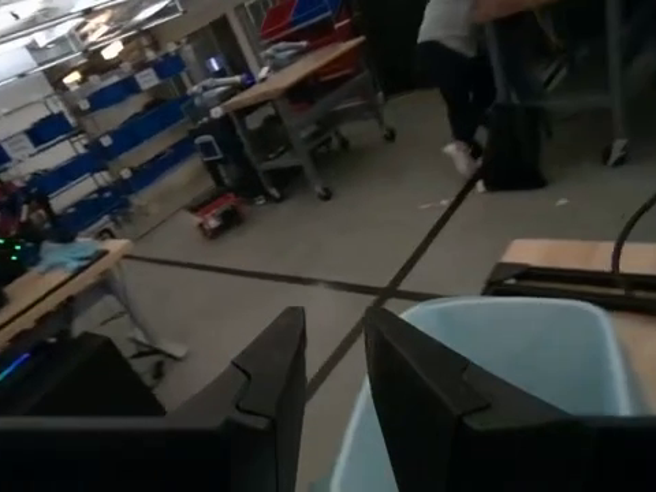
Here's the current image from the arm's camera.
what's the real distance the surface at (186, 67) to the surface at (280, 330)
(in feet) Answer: Around 18.0ft.
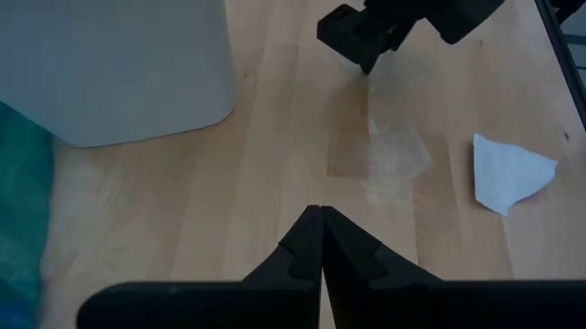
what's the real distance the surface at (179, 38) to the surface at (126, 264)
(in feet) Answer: Around 0.6ft.
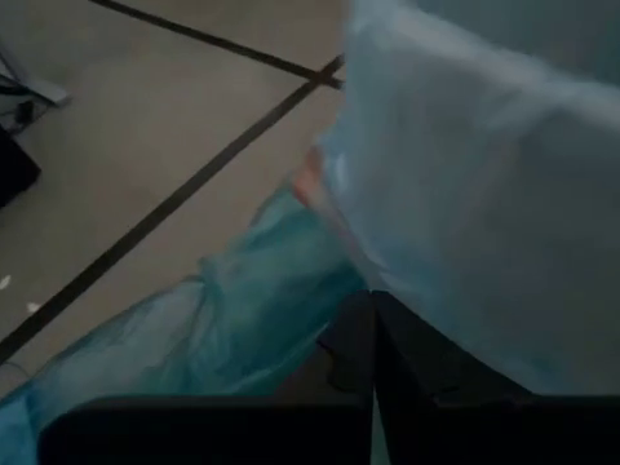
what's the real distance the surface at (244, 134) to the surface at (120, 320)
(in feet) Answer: Around 5.1ft.
